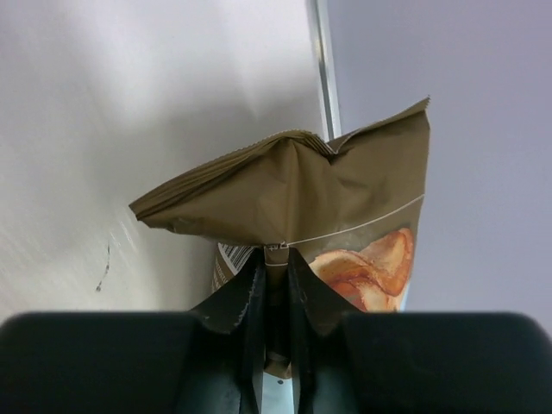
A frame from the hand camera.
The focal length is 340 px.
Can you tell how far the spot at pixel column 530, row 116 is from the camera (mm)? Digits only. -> 216
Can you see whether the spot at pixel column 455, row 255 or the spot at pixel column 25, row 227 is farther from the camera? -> spot at pixel column 455, row 255
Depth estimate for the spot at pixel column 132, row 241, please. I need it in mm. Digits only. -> 170
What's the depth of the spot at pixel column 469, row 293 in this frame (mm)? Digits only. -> 327
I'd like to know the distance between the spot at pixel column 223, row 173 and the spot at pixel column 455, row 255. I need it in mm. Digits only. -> 270
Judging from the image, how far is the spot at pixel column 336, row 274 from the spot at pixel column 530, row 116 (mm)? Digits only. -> 176
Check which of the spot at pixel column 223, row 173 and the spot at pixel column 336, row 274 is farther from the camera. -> spot at pixel column 336, row 274
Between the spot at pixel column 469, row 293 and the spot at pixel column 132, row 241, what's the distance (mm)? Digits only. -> 311
